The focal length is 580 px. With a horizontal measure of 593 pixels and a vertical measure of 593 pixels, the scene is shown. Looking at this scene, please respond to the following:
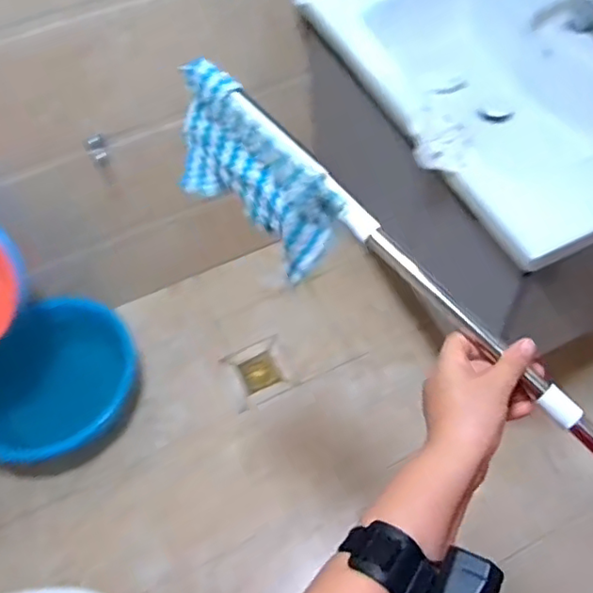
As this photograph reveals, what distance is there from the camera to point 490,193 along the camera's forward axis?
3.597 feet

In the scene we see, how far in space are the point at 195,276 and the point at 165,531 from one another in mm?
600

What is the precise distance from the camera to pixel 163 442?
4.645 ft

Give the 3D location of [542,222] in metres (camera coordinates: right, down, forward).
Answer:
(0.469, -0.143, 1.067)

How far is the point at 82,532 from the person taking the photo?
1.268 meters

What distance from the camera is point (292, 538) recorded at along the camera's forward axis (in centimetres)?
128.5

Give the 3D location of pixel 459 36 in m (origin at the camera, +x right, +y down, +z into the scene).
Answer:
(0.308, -0.489, 1.046)

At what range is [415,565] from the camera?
0.370m

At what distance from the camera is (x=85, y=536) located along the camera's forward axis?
4.148 feet

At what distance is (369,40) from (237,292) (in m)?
0.745

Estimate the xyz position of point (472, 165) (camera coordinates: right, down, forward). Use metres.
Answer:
(0.344, -0.258, 1.096)

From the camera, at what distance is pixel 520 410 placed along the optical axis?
0.475 metres

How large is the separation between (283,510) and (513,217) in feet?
2.632

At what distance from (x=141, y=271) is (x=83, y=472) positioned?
1.591 feet

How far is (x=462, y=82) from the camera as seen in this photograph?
1.051 meters

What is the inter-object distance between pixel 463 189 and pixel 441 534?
54.2 cm

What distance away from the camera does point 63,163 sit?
1284 mm
